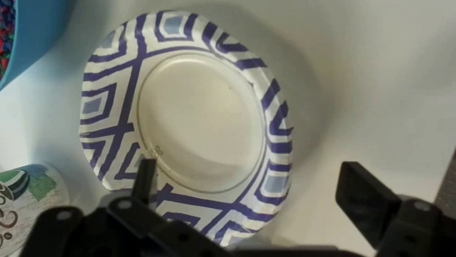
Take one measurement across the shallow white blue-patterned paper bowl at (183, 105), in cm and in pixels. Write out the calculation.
Physical size ≈ 14.3 cm
Edge pixels: (86, 67), (290, 171)
Apparent size = √((290 - 86)² + (171 - 67)²) = 229 px
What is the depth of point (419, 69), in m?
0.16
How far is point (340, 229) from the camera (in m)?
0.21
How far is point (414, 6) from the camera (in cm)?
15.8
